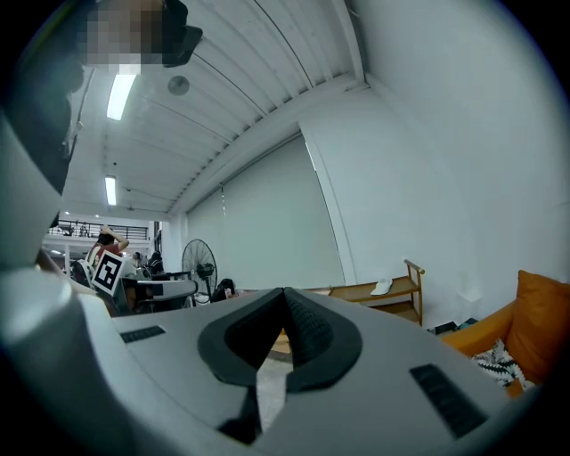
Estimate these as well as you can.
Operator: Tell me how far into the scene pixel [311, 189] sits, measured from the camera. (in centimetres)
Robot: approximately 148.4 centimetres
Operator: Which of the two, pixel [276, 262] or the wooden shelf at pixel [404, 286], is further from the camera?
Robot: pixel [276, 262]
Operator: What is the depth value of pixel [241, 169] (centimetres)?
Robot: approximately 210.2 centimetres
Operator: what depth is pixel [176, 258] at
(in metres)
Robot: approximately 3.016 metres
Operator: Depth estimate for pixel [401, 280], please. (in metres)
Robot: approximately 0.778 metres
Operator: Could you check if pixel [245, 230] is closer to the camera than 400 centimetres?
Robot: yes
